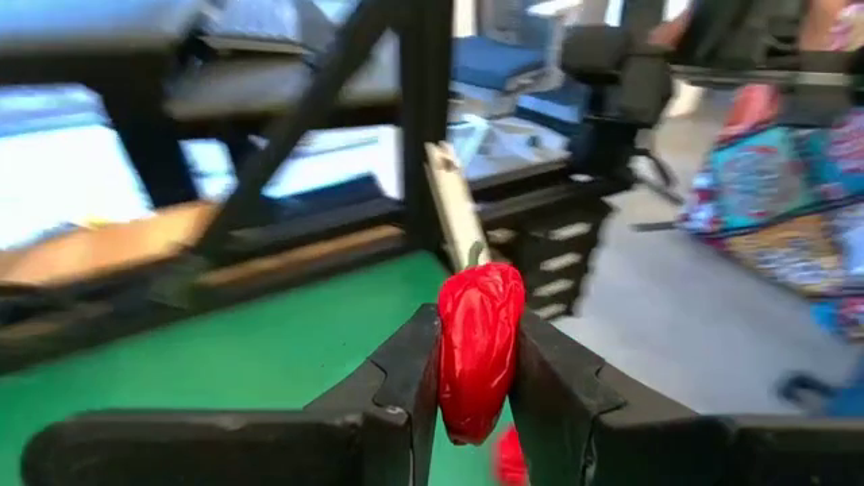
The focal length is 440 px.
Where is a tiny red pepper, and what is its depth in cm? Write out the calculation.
Position in the image: (481, 297)
Edges: (481, 265), (481, 443)
Size in pixels = 443 - 265 = 178 px
Actual size ≈ 3.9 cm
Distance from the camera = focal length · actual size / size in pixels = 440 · 3.9 / 178 = 9.6 cm
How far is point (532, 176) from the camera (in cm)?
49.0
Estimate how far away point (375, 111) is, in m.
0.581
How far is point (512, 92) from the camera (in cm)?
180.0
